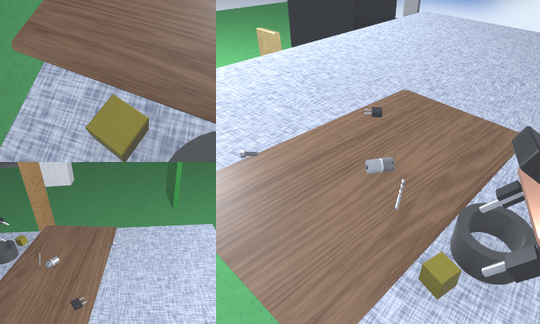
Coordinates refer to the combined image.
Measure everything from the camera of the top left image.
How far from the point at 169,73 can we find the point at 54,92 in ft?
0.381

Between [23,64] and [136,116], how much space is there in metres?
1.087

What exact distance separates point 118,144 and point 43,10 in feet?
0.670

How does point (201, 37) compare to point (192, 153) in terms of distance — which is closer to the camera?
point (192, 153)

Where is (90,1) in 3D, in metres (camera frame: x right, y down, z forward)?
(-0.021, -0.099, 0.273)

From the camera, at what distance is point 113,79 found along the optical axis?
217 mm

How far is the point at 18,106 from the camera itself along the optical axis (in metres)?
1.025

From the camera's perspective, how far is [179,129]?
0.186m

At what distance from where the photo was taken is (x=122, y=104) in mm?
167

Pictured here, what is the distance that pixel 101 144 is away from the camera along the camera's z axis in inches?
7.42

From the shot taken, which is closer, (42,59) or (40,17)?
(42,59)

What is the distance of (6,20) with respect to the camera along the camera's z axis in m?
1.315

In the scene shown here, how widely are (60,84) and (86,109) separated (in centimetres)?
4.1

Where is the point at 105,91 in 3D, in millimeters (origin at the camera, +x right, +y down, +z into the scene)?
(-2, 10, 213)

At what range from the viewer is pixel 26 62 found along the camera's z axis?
1.140m

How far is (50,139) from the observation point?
0.199 meters
